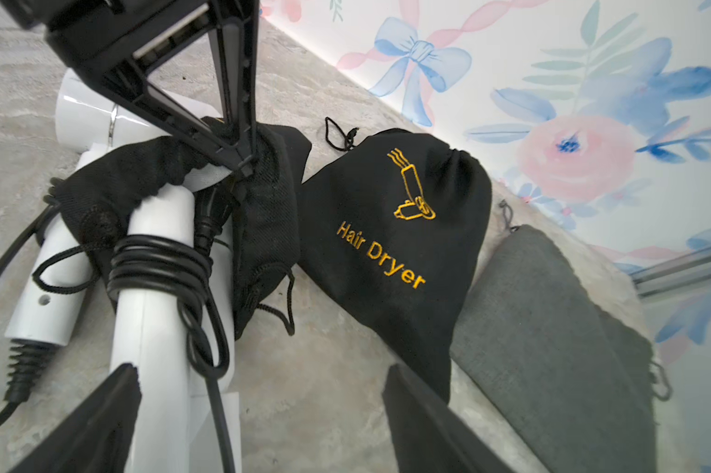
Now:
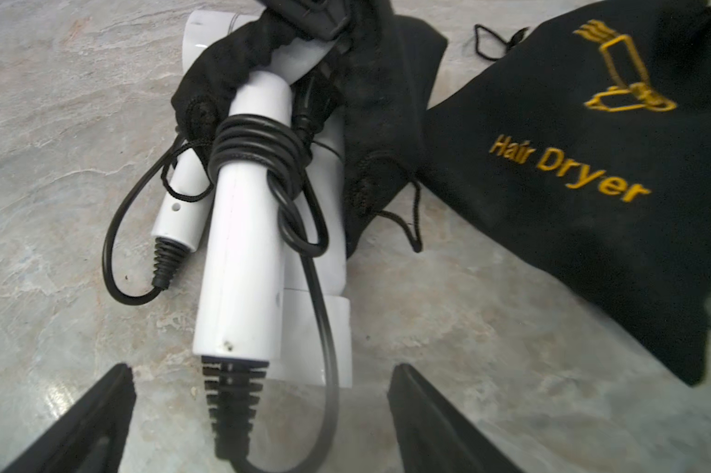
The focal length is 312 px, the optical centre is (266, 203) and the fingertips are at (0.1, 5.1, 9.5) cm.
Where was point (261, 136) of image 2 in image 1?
[170, 263]
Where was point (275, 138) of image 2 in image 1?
[184, 265]
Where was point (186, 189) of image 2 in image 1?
[60, 279]
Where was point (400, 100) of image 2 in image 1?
[288, 223]
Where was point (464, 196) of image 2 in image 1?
[320, 270]
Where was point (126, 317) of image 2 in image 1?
out of view
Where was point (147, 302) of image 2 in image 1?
out of view
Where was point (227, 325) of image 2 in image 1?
out of view
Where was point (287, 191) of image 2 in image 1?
[196, 316]
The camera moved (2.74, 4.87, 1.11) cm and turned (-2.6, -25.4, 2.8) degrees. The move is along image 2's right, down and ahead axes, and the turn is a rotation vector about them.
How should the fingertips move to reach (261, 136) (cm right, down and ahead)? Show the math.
Match in image 1: (170, 263)
Lens distortion: small, but non-square pixels can throw off triangulation
Depth ~ 13.6 cm
Right of the camera ~ -0.2 cm
Down from the camera ~ -2.7 cm
Offset = (right, down, depth) - fingertips = (-0.2, -2.7, 13.6) - (0.1, 5.1, 9.5) = (-0.3, -7.8, 4.1) cm
Between the fingers? no
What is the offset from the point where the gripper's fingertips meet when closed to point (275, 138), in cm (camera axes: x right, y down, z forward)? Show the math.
Match in image 1: (184, 265)
Lens distortion: small
With the camera's turn undone = (184, 265) rotated by (2.6, 25.4, -2.8) degrees = (328, 250)
Disparity in y = 250 - 138 = 112 px
Pixels from centre = 250 - 203 = 47 px
Depth = (focal length * move down - pixels from centre * move ahead) / disparity = (312 * 4.87 - 47 * 1.11) / 112 = (1519.44 - 52.17) / 112 = 1467.27 / 112 = 13.1 cm
Right of the camera ~ 0.4 cm
Down from the camera ~ -2.5 cm
Offset = (right, down, depth) - fingertips = (0.4, -2.5, 13.1) - (0.1, 5.1, 9.5) = (0.3, -7.6, 3.6) cm
Between the fingers? no
